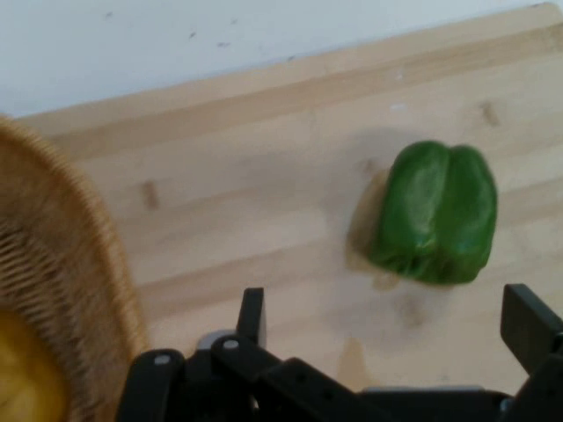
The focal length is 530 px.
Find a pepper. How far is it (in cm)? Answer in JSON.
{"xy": [435, 214], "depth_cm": 29.8}
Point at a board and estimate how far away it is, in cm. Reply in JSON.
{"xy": [245, 201], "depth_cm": 36.5}
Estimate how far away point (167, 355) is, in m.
0.124
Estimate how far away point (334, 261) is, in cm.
35.4
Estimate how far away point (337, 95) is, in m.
0.396
